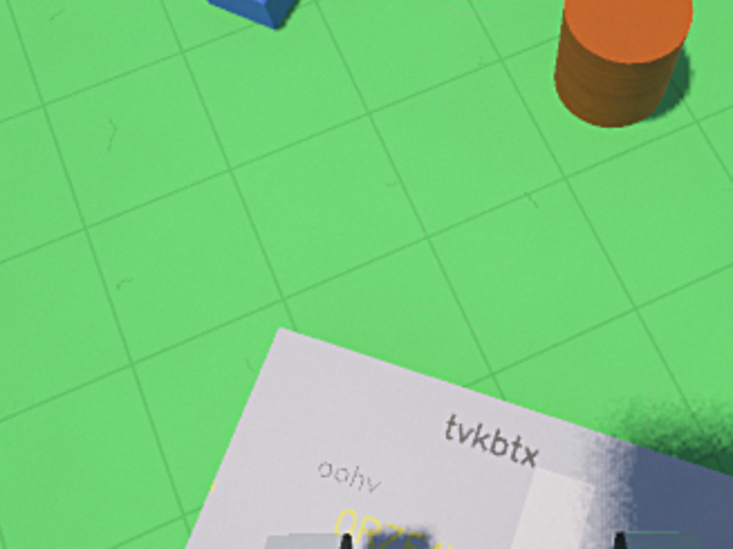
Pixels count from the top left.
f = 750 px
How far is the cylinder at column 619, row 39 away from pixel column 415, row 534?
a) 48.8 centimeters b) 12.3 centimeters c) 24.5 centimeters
b) 12.3 centimeters
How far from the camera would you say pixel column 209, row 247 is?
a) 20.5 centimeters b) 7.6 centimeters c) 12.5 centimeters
a) 20.5 centimeters
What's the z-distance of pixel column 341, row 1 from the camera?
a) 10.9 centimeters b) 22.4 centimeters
b) 22.4 centimeters
